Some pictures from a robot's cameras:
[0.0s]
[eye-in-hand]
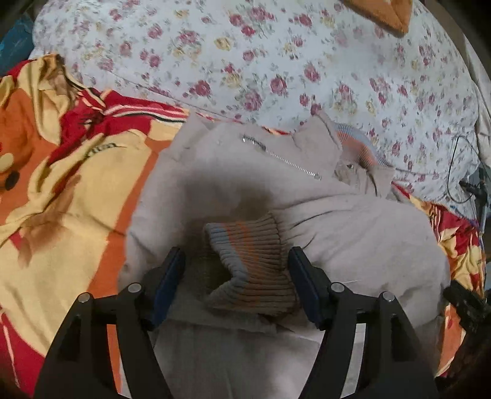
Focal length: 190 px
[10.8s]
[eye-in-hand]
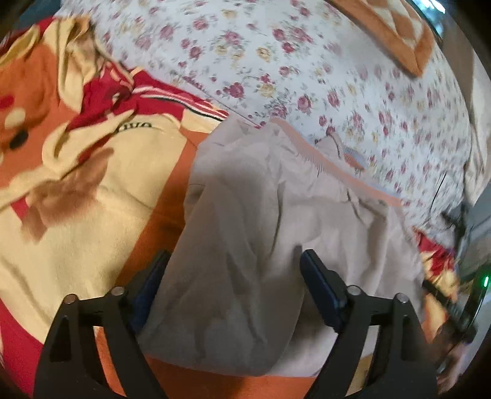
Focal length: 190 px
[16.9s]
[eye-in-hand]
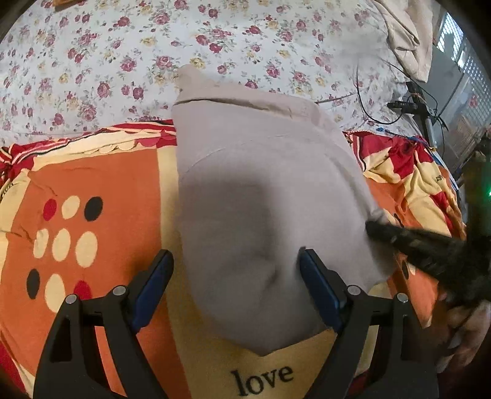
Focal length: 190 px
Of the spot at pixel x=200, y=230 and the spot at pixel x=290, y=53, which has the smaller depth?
the spot at pixel x=200, y=230
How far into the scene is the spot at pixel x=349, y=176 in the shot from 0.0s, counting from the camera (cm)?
23.3 cm
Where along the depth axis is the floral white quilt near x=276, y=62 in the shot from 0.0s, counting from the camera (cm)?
21.6 cm
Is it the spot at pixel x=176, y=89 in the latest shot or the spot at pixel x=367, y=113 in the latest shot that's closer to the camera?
the spot at pixel x=176, y=89 in the latest shot
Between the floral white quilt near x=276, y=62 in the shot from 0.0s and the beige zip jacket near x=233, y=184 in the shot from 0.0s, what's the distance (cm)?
20.5 cm
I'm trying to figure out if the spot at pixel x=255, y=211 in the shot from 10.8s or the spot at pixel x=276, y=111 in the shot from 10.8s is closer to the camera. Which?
the spot at pixel x=255, y=211 in the shot from 10.8s
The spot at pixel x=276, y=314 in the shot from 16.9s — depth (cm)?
9.6 cm
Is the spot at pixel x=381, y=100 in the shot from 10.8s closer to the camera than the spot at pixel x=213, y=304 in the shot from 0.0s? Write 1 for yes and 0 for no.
0
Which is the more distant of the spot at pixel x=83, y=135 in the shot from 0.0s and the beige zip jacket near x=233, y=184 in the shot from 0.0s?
the spot at pixel x=83, y=135 in the shot from 0.0s
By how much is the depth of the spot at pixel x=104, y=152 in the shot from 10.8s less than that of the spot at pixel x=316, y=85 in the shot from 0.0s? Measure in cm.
8.2 cm
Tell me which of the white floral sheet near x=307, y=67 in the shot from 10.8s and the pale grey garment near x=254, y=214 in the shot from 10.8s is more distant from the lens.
the white floral sheet
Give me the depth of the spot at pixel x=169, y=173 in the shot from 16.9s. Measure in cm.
21.5 cm
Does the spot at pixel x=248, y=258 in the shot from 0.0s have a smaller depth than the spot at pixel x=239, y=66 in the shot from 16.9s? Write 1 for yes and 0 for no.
1
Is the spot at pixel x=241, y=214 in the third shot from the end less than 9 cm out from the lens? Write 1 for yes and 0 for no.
0
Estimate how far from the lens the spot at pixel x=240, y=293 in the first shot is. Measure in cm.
9.4 cm
